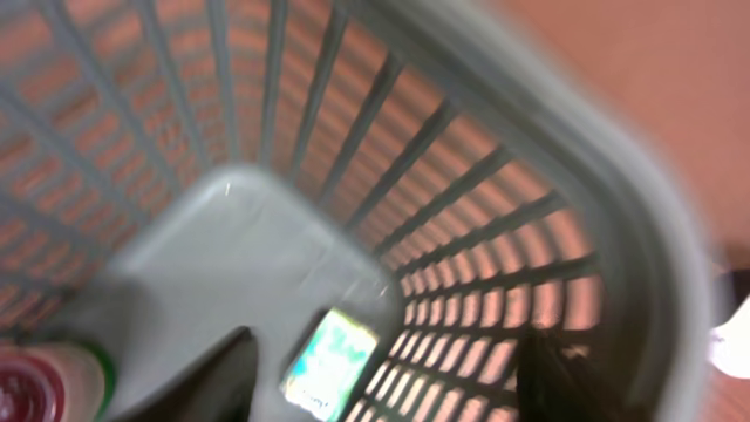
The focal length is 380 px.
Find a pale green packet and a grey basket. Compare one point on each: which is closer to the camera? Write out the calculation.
Pale green packet: pixel (329, 363), depth ≈ 31.6 cm
Grey basket: pixel (381, 109), depth ≈ 21.1 cm
Compare the depths: 21.1 < 31.6
Answer: grey basket
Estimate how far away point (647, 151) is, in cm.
16.3
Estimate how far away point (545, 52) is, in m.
0.51
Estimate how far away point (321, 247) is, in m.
0.37
